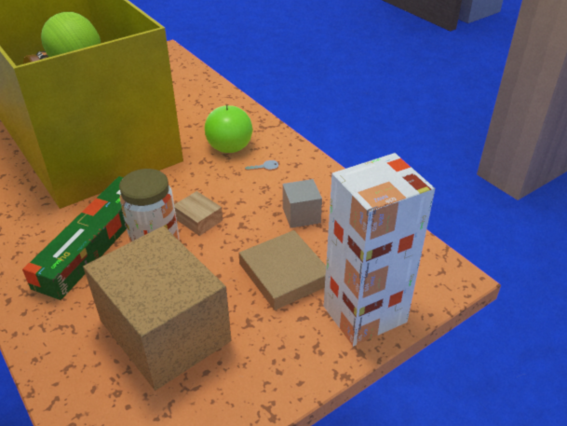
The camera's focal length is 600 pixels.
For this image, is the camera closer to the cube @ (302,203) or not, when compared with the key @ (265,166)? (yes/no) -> yes
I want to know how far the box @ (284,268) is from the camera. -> Roughly 73.5 centimeters.
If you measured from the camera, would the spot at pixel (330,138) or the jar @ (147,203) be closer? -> The jar @ (147,203) is closer.
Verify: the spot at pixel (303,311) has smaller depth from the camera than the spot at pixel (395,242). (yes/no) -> no
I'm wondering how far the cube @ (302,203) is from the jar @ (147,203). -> roughly 20.6 centimeters
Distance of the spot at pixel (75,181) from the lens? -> Maybe 84.9 centimeters.
